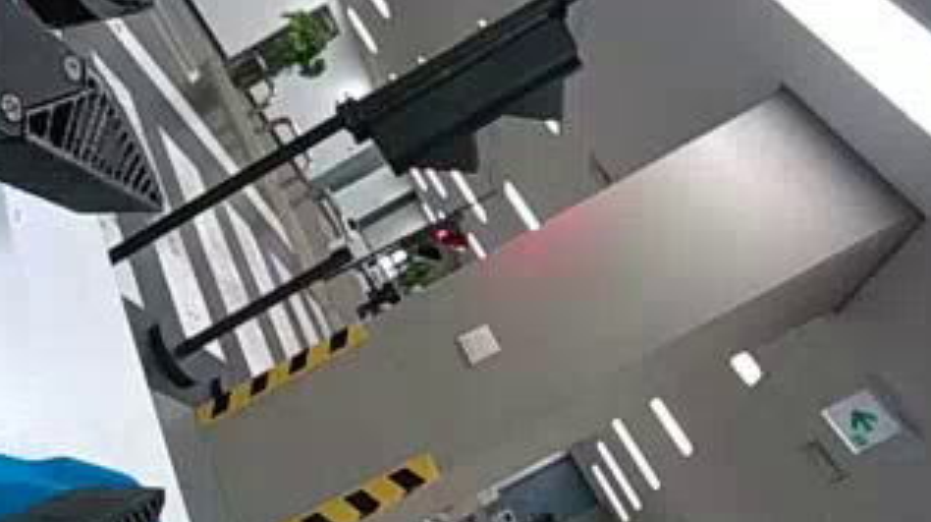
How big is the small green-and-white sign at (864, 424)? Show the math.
True size: about 23.3 cm
Edge pixels: (849, 396), (875, 446)
Size in pixels = sqrt((875 - 849)^2 + (446 - 396)^2) = 56 px
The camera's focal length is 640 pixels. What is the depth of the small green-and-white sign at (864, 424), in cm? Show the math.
Distance = focal length * true size / size in pixels = 640 * 23.3 / 56 = 266.3 cm
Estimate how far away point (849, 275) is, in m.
2.474
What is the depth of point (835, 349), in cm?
302.3
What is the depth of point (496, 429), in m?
2.325
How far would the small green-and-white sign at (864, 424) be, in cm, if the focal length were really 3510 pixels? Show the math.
Distance = focal length * true size / size in pixels = 3510 * 23.3 / 56 = 1460.4 cm
